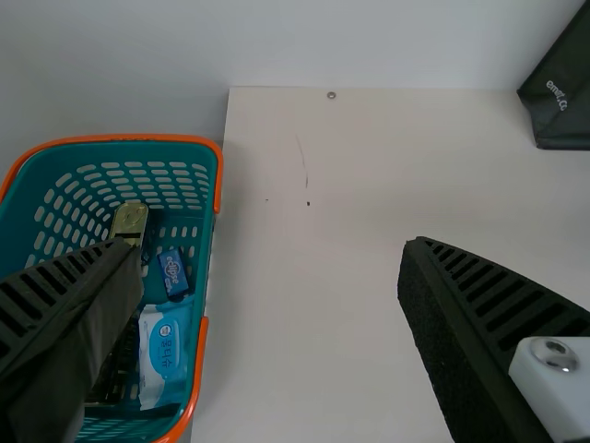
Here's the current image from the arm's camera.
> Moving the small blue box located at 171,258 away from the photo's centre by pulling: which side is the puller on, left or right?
left
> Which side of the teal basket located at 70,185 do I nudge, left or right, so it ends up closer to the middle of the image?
left
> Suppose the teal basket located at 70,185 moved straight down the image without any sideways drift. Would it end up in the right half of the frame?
no
